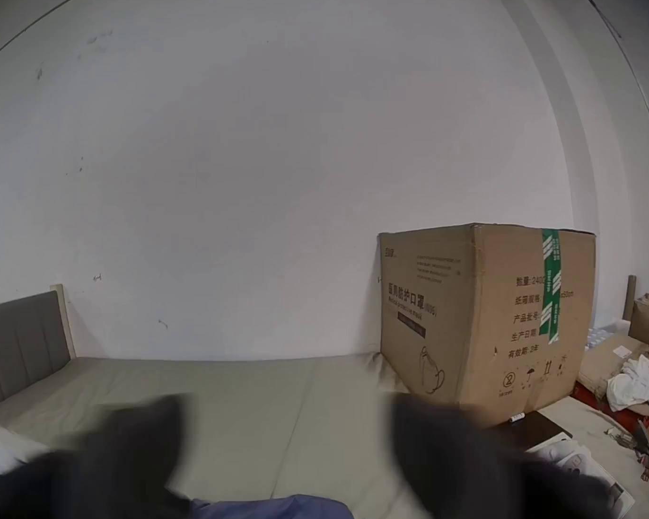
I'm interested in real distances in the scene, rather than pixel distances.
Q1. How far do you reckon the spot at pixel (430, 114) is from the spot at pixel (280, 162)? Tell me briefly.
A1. Best guess: 73.4cm.

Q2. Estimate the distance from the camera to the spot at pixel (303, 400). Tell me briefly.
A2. Looks like 72.4cm.

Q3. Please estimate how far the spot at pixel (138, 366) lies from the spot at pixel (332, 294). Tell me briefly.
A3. They're about 87.8cm apart.

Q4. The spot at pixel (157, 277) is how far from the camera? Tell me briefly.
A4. 96.1cm, roughly.

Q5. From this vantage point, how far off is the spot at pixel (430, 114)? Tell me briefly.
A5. Depth: 108.9cm.

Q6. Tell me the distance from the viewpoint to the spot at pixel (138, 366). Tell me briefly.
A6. Approximately 86.6cm.

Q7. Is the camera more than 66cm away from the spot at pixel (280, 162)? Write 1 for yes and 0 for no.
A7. 1

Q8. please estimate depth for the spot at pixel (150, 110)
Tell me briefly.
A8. It's roughly 91.8cm from the lens.

